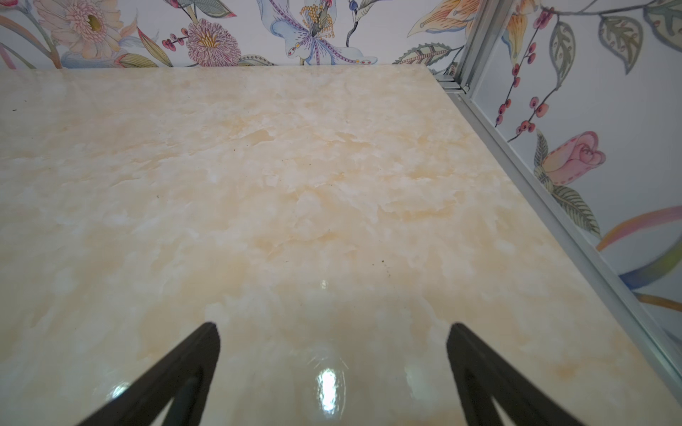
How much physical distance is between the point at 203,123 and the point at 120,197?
137 mm

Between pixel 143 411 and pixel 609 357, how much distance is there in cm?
25.3

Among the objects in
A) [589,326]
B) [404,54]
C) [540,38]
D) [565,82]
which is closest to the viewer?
[589,326]

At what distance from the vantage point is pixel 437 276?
0.19 m

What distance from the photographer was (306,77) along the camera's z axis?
1.404 ft

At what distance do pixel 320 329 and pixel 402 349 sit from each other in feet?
0.18

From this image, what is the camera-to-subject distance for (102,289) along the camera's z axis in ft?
0.59

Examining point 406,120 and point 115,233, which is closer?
point 115,233

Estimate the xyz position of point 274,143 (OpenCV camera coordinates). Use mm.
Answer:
(-75, -75, 302)

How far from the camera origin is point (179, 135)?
31.0 cm

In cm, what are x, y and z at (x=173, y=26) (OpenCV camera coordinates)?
(-26.8, -28.0, 39.7)

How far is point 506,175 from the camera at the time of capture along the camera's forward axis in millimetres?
268

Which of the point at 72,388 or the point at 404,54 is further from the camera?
the point at 404,54

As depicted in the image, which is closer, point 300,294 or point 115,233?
point 300,294

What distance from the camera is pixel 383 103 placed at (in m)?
0.37

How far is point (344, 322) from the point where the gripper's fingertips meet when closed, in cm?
7.8

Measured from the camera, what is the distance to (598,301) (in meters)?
0.18

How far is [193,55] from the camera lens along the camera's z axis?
43.0 centimetres

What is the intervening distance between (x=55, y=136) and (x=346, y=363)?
0.43 meters

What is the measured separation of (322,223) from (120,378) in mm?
167

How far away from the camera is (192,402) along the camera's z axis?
82mm

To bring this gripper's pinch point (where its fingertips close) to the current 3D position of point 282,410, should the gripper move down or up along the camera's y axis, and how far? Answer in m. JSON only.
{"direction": "down", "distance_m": 0.060}

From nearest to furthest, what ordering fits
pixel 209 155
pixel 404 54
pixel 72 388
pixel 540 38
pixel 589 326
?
pixel 72 388
pixel 589 326
pixel 209 155
pixel 540 38
pixel 404 54

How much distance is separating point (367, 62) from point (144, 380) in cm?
49.3

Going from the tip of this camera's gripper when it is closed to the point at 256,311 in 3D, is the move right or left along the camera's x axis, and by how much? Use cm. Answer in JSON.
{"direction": "left", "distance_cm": 5.7}

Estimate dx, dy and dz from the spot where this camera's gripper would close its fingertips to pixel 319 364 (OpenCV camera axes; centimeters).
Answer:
(-1.0, 4.4, 5.8)

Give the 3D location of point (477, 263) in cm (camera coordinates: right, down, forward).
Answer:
(12.0, 4.4, 19.9)
